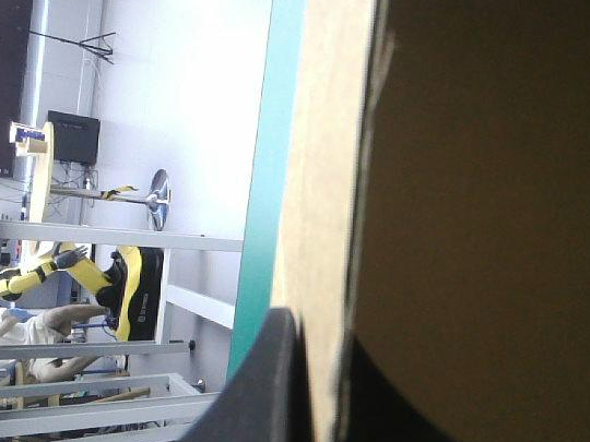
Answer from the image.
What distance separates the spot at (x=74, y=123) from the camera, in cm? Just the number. 439.5
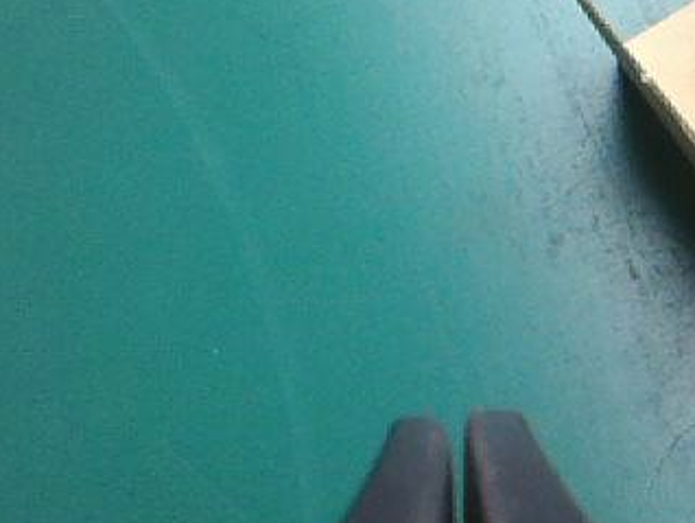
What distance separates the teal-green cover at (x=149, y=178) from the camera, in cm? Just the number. 49.3
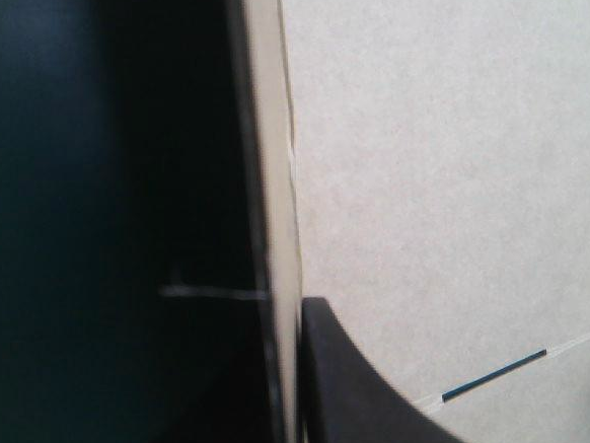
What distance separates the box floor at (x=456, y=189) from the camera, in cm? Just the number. 18.4
